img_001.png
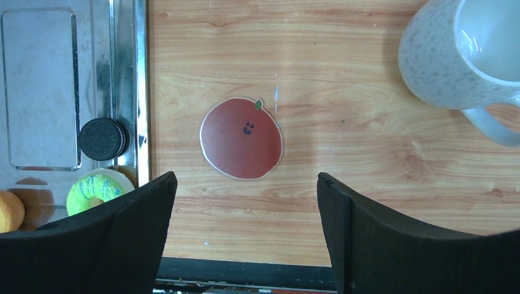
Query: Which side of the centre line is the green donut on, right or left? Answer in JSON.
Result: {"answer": "left"}
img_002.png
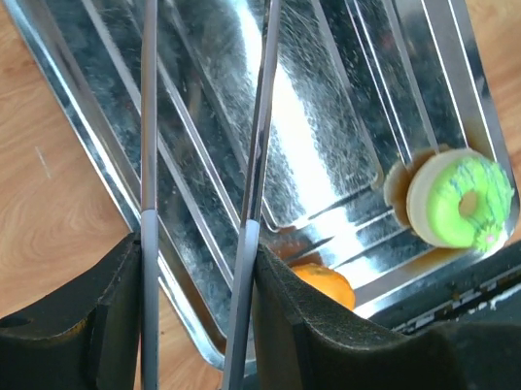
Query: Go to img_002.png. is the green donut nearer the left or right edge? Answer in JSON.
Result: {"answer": "right"}
